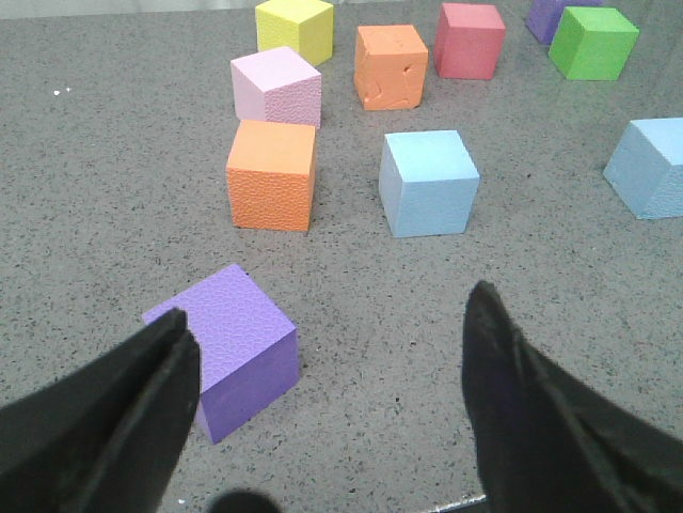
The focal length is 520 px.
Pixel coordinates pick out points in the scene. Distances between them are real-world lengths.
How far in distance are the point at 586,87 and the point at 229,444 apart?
0.53m

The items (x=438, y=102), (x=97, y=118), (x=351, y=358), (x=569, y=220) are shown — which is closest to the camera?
(x=351, y=358)

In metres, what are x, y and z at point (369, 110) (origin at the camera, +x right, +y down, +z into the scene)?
(0.028, -0.125, 0.537)

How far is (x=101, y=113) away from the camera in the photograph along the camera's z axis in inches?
20.01

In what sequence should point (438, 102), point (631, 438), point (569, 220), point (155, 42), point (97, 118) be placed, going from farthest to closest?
1. point (155, 42)
2. point (438, 102)
3. point (97, 118)
4. point (569, 220)
5. point (631, 438)

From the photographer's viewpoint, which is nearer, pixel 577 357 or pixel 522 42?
pixel 577 357

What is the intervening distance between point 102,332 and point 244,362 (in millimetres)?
129

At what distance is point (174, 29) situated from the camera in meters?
0.64

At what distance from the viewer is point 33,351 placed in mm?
327

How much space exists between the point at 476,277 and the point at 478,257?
2.1cm

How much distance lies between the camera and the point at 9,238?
390 millimetres

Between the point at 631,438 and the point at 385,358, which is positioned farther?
the point at 385,358

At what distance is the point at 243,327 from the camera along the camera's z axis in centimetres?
27.8

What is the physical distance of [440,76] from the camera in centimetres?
59.0

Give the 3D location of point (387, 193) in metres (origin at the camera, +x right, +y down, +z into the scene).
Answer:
(0.036, -0.031, 0.416)

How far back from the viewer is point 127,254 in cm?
38.5

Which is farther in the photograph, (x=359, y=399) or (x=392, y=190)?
(x=392, y=190)

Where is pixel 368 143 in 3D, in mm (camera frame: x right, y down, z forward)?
(25, -84, 497)

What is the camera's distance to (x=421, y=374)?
330 mm

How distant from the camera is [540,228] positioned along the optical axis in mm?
428

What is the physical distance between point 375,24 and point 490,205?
1.147 feet

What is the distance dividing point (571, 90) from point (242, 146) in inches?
15.61

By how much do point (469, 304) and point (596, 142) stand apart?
1.547 ft
